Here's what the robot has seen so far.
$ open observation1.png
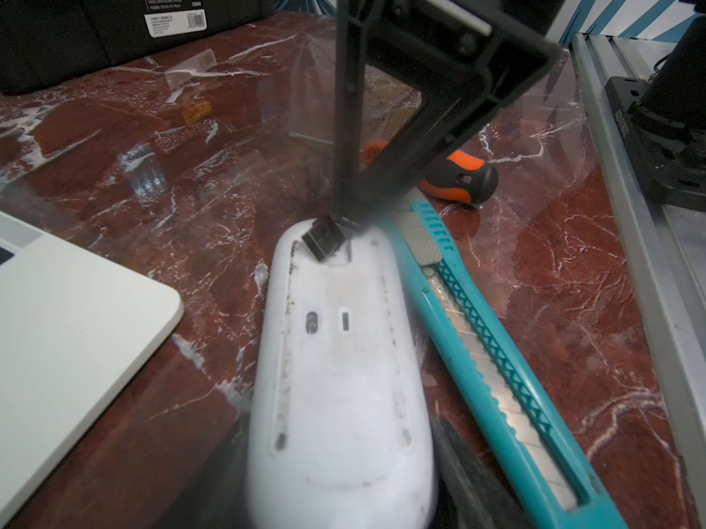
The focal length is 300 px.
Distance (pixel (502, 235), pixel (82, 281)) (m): 0.210
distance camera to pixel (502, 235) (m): 0.170
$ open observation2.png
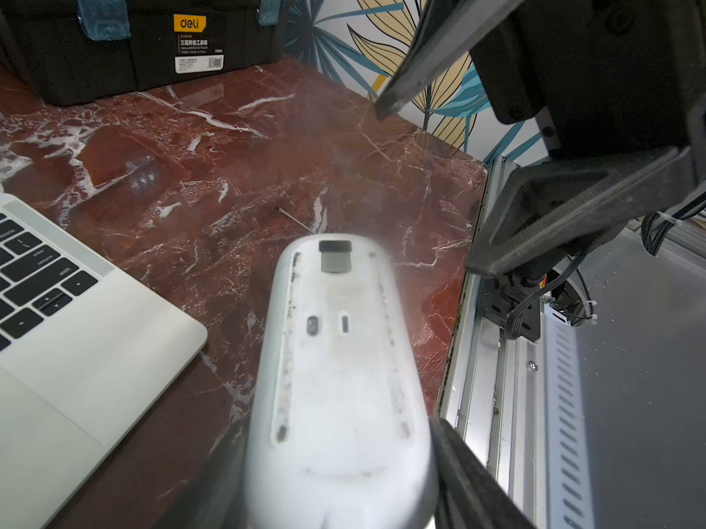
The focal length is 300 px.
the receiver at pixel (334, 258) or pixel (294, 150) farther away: pixel (294, 150)
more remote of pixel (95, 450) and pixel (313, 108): pixel (313, 108)
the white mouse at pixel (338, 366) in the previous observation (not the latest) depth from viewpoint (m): 0.091
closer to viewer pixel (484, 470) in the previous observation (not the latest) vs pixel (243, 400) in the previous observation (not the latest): pixel (484, 470) in the previous observation (not the latest)
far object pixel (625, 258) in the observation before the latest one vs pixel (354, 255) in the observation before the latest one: pixel (625, 258) in the observation before the latest one
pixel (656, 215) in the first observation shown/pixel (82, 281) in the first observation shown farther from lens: pixel (656, 215) in the first observation shown
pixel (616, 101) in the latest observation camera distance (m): 0.119
